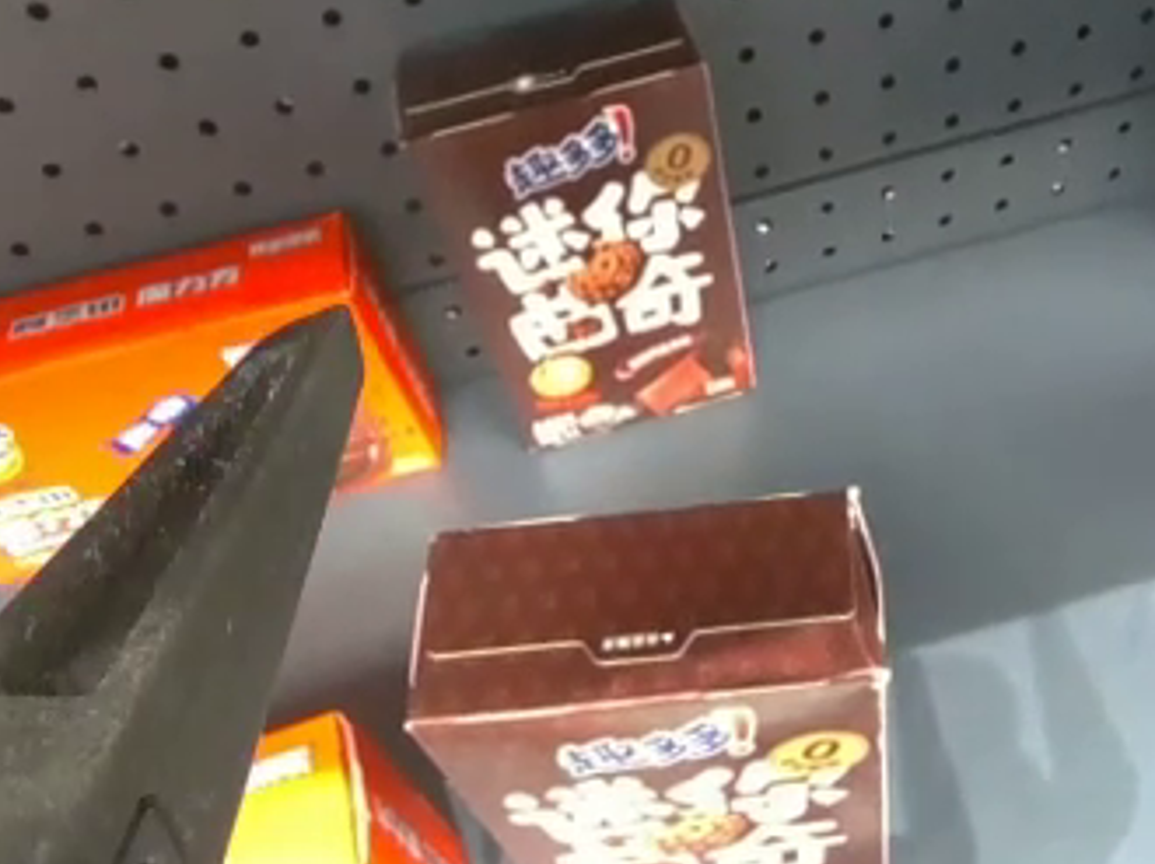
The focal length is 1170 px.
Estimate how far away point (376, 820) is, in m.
0.261
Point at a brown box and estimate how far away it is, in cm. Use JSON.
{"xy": [649, 659], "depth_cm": 21.0}
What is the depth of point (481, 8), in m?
0.356
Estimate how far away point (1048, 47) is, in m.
0.419
